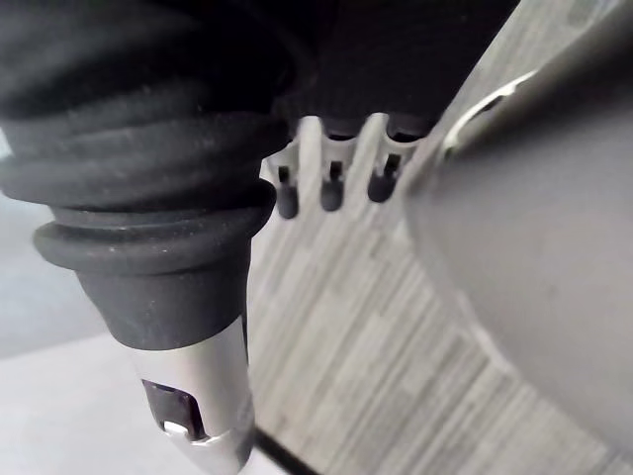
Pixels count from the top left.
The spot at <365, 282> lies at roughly twenty-four inches from the camera.
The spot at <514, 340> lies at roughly seven inches from the camera.
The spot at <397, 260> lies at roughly twenty-three inches from the camera.
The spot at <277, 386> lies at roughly twenty-seven inches from the camera.
